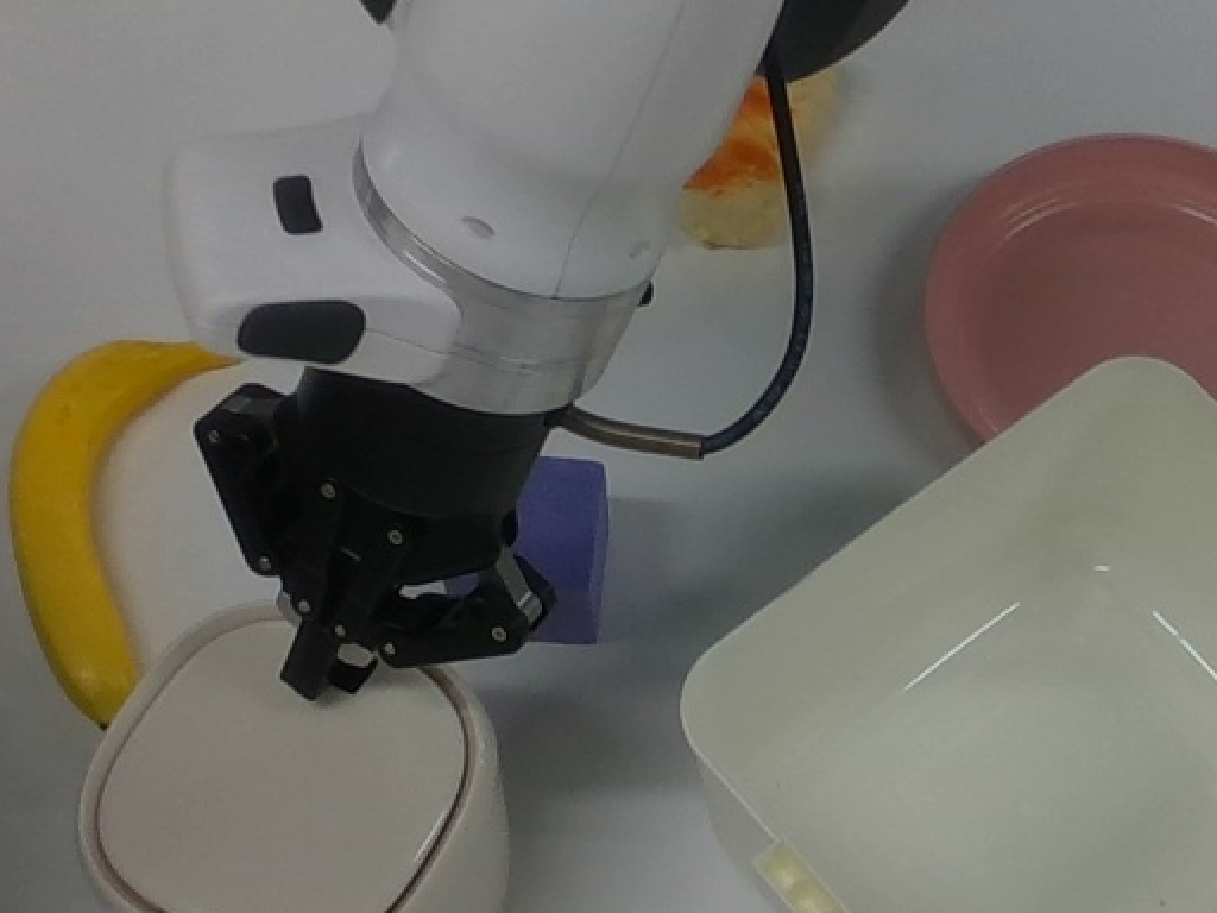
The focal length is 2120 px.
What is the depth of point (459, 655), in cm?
68.4
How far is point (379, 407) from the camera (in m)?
0.601
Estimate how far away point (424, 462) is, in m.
0.610
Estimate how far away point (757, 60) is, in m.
0.529
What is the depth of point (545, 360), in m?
0.578
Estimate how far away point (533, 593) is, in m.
0.682
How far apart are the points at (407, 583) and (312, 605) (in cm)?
4.3
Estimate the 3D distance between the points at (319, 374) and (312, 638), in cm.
12.5
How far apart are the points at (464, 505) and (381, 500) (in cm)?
2.4
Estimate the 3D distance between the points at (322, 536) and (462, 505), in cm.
6.8
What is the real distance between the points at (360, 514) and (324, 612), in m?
0.055
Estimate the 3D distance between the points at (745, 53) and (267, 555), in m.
0.266
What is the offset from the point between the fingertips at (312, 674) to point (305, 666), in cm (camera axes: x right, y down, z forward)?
0.0, -0.3, -1.1
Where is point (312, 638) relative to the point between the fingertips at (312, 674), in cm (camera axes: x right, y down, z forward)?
0.7, -1.3, -2.9
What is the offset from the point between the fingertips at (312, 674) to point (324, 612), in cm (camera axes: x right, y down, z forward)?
1.1, -2.2, -3.2
